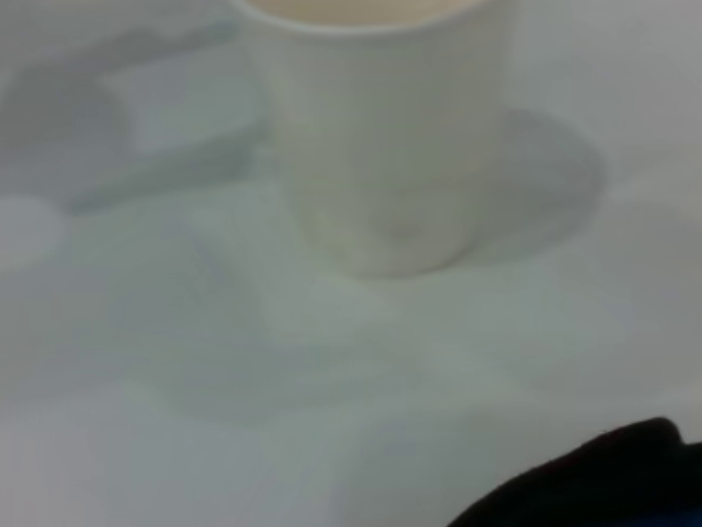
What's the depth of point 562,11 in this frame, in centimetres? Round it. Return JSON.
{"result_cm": 34}

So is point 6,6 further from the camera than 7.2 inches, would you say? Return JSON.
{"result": true}

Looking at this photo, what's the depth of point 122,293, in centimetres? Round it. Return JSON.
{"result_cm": 26}

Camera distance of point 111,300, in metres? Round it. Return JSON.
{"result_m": 0.26}

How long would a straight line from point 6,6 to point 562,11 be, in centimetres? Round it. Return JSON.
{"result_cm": 19}

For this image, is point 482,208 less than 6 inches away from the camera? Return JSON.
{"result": false}

